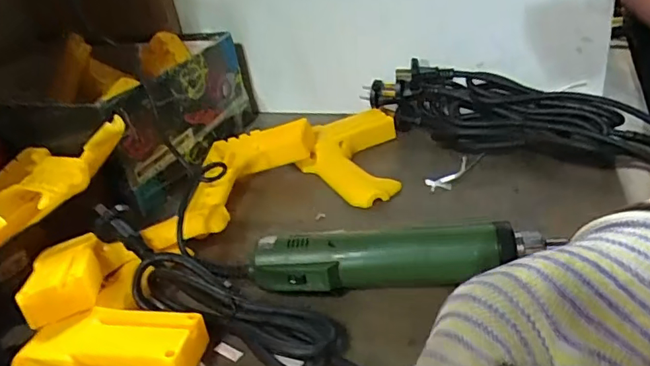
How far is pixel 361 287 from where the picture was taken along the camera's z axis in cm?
37.5

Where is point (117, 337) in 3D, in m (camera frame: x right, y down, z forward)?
(-0.131, 0.097, 0.327)

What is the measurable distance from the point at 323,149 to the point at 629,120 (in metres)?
0.303

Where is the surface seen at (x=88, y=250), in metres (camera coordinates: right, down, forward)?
(-0.180, 0.051, 0.394)

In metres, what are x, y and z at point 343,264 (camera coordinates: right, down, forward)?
(0.013, 0.058, 0.371)

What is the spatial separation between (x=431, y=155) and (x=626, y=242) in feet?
1.161

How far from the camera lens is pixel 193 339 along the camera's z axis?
32.5cm

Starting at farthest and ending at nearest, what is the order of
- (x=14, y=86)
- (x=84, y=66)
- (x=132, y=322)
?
(x=14, y=86), (x=84, y=66), (x=132, y=322)

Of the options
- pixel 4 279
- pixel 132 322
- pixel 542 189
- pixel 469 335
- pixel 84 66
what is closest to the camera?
pixel 469 335

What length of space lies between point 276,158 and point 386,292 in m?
0.213

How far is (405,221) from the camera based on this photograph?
19.02 inches

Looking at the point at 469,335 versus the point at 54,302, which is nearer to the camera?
the point at 469,335

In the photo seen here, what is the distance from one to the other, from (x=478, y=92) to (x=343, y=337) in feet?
1.042

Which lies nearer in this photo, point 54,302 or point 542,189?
point 54,302

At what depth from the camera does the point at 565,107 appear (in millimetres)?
513

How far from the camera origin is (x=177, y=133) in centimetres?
54.9

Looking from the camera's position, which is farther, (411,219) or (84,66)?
(84,66)

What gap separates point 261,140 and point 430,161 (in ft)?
0.586

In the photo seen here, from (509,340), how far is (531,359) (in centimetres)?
1.1

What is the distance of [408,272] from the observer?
0.367 m

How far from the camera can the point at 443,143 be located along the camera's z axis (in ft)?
1.782

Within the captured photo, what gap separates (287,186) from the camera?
527 millimetres

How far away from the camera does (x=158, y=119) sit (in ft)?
1.678
